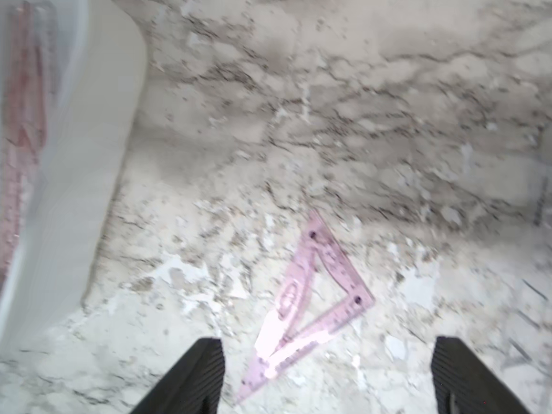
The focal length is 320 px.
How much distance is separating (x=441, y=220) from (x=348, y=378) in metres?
0.11

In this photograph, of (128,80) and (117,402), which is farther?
(117,402)

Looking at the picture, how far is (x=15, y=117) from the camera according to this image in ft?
0.90

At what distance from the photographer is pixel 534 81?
16.3cm

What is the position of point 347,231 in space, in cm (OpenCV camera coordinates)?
(4.6, 1.4, 20.1)

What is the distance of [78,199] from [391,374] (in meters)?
0.22

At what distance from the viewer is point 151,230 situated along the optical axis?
24.6 cm

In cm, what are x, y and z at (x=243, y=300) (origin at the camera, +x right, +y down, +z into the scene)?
(-2.0, 5.7, 22.5)

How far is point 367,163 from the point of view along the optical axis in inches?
7.70

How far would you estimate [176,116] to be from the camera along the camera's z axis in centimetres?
23.8

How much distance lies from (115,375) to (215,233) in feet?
0.40

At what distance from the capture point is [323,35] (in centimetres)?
20.2

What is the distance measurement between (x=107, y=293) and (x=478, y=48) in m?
0.30

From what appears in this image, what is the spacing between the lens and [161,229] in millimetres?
243

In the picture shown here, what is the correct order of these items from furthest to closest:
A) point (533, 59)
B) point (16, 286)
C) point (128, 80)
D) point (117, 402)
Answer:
point (117, 402)
point (128, 80)
point (16, 286)
point (533, 59)

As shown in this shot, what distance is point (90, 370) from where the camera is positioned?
26.4 centimetres

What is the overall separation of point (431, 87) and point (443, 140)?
0.03m

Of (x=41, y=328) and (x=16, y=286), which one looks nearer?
(x=16, y=286)

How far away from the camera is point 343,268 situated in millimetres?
203

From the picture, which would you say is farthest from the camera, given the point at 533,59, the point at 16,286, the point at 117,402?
the point at 117,402

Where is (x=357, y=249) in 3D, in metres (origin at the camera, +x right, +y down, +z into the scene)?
(0.052, 0.024, 0.199)

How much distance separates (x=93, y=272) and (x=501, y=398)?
26.6 centimetres

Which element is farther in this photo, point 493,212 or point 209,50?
point 209,50
